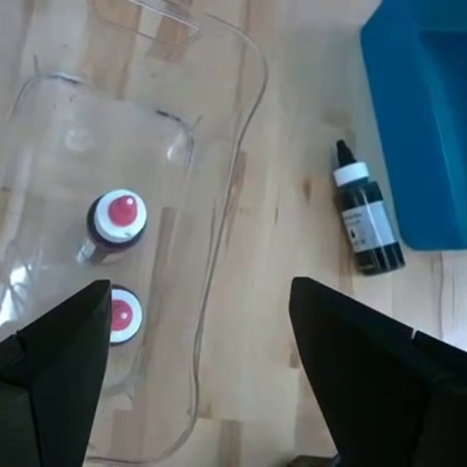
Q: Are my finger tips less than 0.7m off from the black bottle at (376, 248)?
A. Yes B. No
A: A
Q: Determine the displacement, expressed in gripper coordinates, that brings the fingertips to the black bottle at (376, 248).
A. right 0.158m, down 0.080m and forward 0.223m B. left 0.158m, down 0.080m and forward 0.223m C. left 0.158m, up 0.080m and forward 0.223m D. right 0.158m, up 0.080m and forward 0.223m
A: A
